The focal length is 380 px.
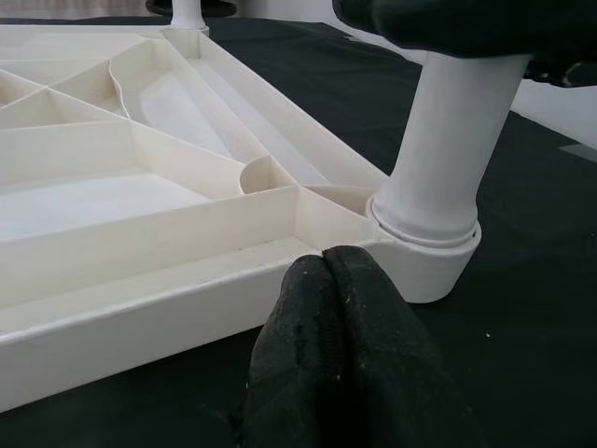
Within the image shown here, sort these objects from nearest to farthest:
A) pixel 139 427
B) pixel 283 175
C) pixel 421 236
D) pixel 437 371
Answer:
pixel 437 371 → pixel 139 427 → pixel 421 236 → pixel 283 175

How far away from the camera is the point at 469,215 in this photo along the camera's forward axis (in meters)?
0.185

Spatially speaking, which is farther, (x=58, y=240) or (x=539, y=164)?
(x=539, y=164)

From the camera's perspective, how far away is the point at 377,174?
0.232 m

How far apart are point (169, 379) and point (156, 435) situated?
0.88 inches

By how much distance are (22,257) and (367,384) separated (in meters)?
0.168

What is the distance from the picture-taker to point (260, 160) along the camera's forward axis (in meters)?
0.235

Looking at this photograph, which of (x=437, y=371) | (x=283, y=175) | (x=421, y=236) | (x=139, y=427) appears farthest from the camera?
(x=283, y=175)

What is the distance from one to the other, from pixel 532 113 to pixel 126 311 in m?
0.518

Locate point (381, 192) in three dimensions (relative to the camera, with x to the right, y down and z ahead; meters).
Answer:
(0.042, -0.017, 0.195)

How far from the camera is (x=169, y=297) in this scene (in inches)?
5.43

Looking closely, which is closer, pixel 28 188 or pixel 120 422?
pixel 120 422

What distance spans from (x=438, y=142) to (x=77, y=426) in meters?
0.179

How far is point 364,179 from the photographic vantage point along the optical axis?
0.242 metres

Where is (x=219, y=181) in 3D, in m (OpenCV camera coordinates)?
(-0.051, -0.029, 0.245)

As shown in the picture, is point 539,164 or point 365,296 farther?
point 539,164

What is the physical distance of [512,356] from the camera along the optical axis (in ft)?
0.578

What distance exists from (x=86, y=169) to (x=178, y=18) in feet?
1.126

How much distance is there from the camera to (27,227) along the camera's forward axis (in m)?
0.221

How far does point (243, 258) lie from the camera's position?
213 mm

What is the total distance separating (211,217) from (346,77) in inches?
15.90

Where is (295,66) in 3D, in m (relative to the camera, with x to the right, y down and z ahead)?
(-0.005, -0.232, 0.548)

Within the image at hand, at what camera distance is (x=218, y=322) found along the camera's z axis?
159 millimetres
